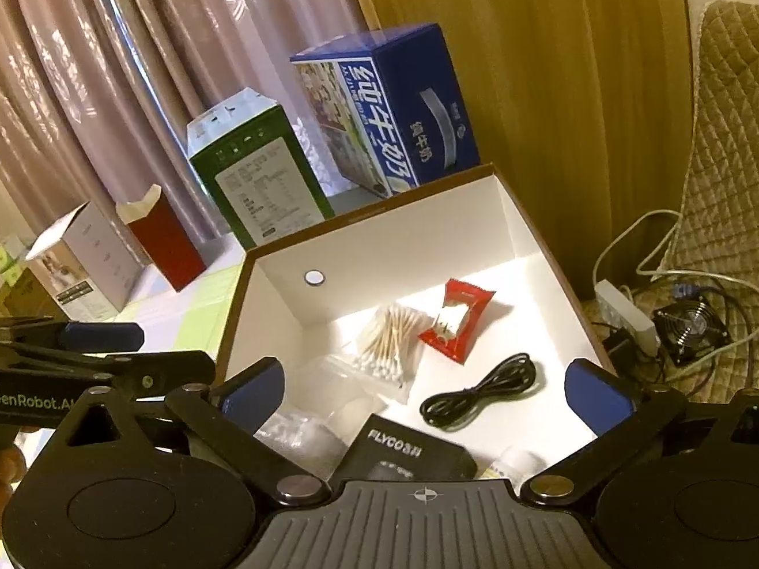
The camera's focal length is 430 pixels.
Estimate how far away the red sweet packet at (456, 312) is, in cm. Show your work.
True size ≈ 6.6 cm
Edges: (440, 352), (470, 283)
Size in pixels = √((470 − 440)² + (352 − 283)²) = 75 px
Distance = focal length × true size ÷ size in pixels = 430 × 6.6 ÷ 75 = 37.8 cm
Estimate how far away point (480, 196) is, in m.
0.385
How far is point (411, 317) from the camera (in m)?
0.396
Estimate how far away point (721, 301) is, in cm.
61.1
